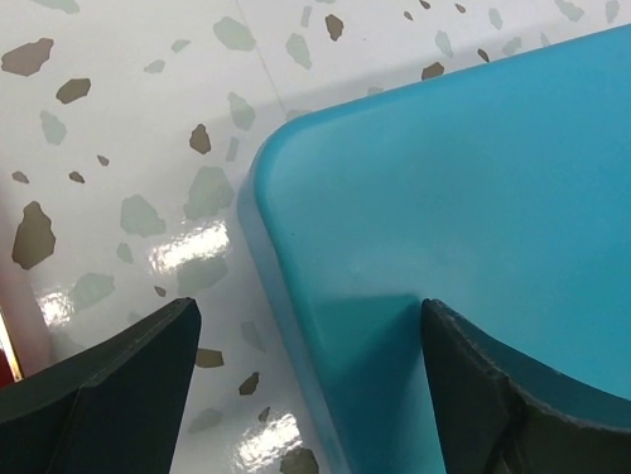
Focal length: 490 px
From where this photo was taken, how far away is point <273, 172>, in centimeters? Approximately 14.0cm.
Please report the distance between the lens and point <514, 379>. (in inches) About 3.3in from the camera.
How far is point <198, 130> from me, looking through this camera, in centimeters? I'd say 20.7cm.
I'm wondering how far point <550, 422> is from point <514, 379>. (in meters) Best guess: 0.022m.
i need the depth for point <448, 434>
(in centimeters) 11.7cm from the camera.
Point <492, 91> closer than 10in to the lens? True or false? true
